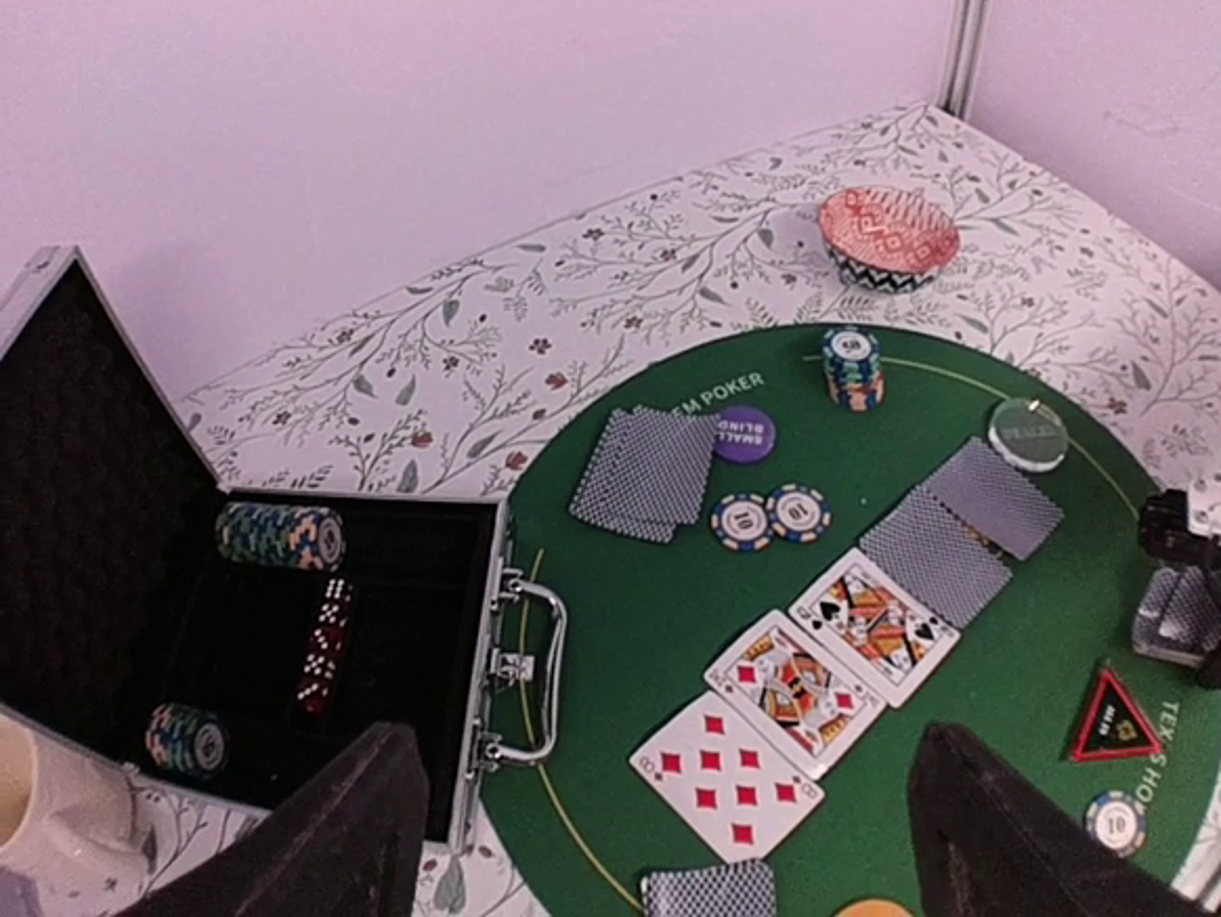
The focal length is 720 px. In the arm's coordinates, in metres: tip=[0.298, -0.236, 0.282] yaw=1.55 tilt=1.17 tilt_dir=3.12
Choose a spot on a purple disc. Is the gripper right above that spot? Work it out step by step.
Purple disc: at (743, 424)
Going straight down, the gripper lands at: (670, 878)
Gap right in the image ≈ 0.050 m
Gap up in the image ≈ 0.282 m
Image right, in the arm's axes = (cos(yaw), sin(yaw)) = (cos(1.55), sin(1.55)) = (0.021, 1.000)
Image up, in the arm's axes = (-sin(yaw), cos(yaw)) = (-1.000, 0.021)
Move = gap right * image right + gap up * image up = 0.050 * (0.021, 1.000) + 0.282 * (-1.000, 0.021) = (-0.281, 0.056) m
Target = tip + move = (0.298, -0.236) + (-0.281, 0.056) = (0.017, -0.180) m
Length of the move = sqrt((-0.281)^2 + 0.056^2) = 0.287 m
Lined up (within 0.02 m)? 0.287 >= 0.02, so no
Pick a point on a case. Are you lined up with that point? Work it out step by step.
Case: at (129, 617)
Going straight down, the gripper lands at: (670, 878)
Gap right in the image ≈ -0.315 m
Gap up in the image ≈ 0.098 m
Image right, in the arm's axes = (cos(yaw), sin(yaw)) = (cos(1.55), sin(1.55)) = (0.021, 1.000)
Image up, in the arm's axes = (-sin(yaw), cos(yaw)) = (-1.000, 0.021)
Move = gap right * image right + gap up * image up = -0.315 * (0.021, 1.000) + 0.098 * (-1.000, 0.021) = (-0.105, -0.313) m
Target = tip + move = (0.298, -0.236) + (-0.105, -0.313) = (0.193, -0.549) m
Length of the move = sqrt((-0.105)^2 + (-0.313)^2) = 0.330 m
Lined up (within 0.02 m)? 0.330 >= 0.02, so no
